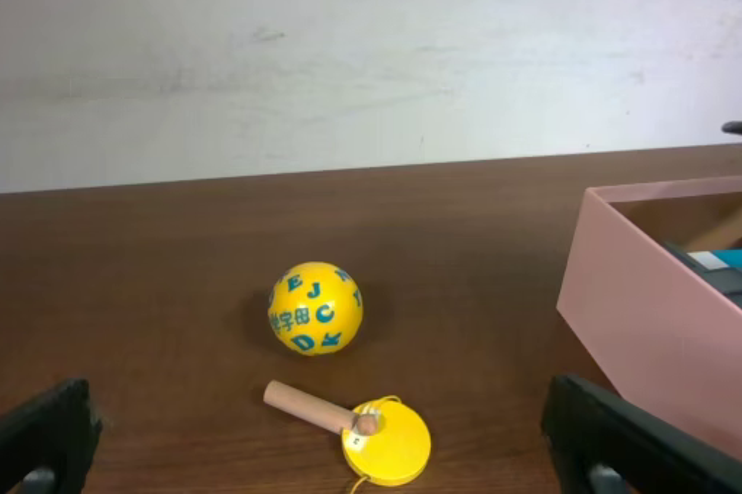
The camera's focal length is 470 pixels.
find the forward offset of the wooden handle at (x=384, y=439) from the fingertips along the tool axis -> Roughly 4.5 in.
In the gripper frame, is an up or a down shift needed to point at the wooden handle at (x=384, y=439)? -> Shift down.
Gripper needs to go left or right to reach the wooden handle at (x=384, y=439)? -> The wooden handle at (x=384, y=439)? right.
